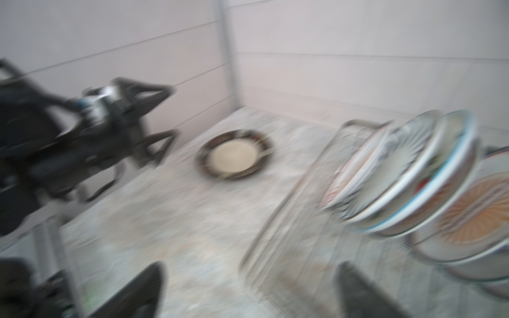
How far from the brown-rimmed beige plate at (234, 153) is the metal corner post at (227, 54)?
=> It comes to 423 mm.
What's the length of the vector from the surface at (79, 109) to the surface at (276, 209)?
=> Estimated: 370 mm.
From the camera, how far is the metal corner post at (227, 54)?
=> That's 721 mm.
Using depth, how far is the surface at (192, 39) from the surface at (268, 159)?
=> Looks like 475 mm.
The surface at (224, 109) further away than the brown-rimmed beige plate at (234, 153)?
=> yes
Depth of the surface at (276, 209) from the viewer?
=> The surface at (276, 209) sits about 405 mm away.
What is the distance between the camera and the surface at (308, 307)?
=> 276 mm or so.
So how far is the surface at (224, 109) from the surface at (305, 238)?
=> The distance is about 647 mm.
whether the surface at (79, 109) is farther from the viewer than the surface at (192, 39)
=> no
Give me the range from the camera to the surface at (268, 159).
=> It's roughly 532 mm from the lens.
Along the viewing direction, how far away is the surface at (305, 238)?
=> Roughly 352 mm.
